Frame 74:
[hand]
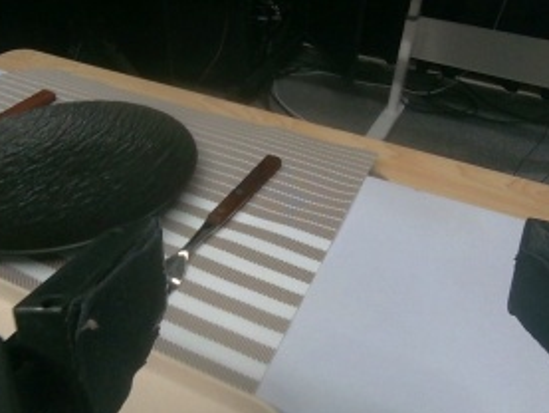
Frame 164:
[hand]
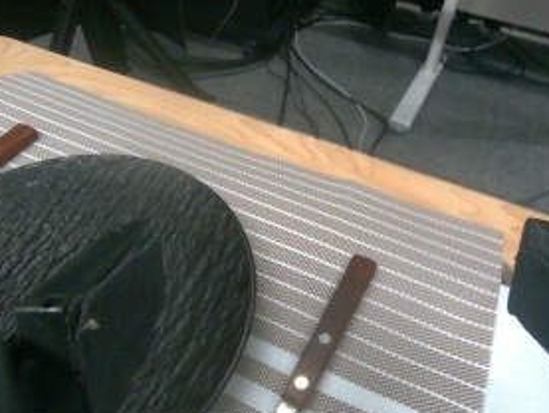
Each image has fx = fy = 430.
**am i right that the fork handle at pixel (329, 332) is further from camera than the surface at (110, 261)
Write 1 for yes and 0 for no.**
1

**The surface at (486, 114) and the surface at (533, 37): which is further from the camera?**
That would be the surface at (533, 37).

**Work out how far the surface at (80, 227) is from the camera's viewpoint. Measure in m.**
Around 0.27 metres.

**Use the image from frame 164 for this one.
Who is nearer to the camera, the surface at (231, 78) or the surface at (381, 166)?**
The surface at (381, 166) sits closer.

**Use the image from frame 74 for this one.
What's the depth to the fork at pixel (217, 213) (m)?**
It's 0.34 metres away.

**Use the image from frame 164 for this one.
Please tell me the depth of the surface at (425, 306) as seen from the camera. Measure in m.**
Close to 0.25 metres.

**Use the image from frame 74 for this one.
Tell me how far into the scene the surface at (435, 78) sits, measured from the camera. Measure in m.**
Around 2.01 metres.

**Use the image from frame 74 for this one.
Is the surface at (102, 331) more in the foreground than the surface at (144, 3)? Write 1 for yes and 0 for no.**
1

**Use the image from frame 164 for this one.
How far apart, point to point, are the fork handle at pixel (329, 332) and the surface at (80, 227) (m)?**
Straight line: 0.17 metres.

